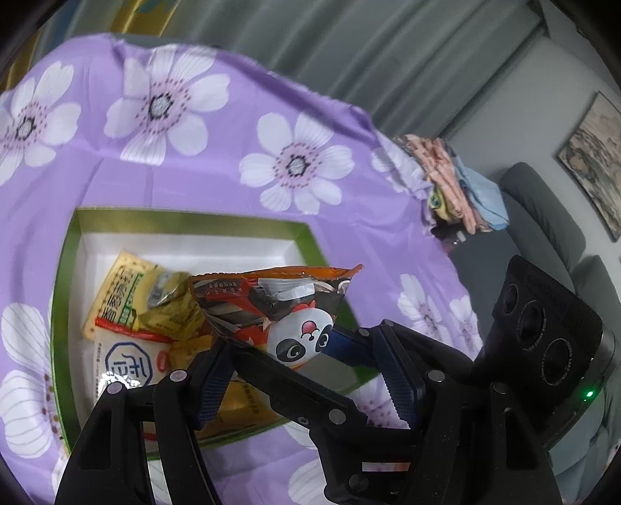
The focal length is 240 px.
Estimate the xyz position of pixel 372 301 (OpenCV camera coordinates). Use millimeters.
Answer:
(107, 61, 387)

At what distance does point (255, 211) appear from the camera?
37.3 centimetres

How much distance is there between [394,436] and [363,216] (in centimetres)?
50.3

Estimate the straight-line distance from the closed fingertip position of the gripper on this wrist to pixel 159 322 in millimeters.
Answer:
114

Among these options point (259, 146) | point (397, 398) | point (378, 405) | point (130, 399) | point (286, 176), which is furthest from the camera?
point (286, 176)

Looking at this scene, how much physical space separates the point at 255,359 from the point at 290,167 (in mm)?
431

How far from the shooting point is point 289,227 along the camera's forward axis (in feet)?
0.945

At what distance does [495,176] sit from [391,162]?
0.917 m

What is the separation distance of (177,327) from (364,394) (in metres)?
0.232

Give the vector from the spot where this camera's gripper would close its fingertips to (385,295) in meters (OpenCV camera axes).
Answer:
(0.143, 0.020, 0.290)

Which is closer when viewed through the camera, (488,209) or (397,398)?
(397,398)

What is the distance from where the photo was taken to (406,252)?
621 millimetres

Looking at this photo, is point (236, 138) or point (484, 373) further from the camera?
point (236, 138)

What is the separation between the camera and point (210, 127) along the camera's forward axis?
1.121ft

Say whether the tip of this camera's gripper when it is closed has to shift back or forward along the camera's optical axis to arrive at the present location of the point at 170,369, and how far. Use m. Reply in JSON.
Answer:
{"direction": "forward", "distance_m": 0.025}

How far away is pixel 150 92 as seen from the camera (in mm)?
243

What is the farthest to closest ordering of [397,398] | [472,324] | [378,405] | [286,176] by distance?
[472,324], [286,176], [378,405], [397,398]

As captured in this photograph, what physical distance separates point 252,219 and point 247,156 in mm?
223

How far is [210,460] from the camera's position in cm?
14.0

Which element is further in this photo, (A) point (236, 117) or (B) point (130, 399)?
(A) point (236, 117)

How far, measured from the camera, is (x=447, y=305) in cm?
61.2

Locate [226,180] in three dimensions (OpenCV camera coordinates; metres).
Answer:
(-0.145, -0.150, 0.389)

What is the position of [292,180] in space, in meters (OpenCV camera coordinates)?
(-0.032, -0.171, 0.462)

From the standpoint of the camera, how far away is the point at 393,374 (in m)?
0.086

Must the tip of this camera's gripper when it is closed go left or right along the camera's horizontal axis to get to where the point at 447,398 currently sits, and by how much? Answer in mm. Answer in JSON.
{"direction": "right", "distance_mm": 46}

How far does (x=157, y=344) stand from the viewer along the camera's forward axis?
15.6 centimetres

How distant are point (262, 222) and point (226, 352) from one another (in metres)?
0.190
